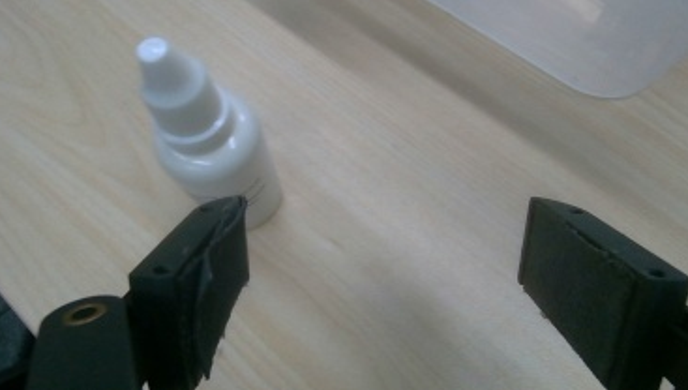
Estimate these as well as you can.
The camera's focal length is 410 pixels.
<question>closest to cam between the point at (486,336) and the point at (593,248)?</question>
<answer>point at (593,248)</answer>
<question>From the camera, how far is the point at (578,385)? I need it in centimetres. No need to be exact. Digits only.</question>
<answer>13</answer>
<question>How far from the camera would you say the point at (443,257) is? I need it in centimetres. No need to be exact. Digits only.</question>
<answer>15</answer>
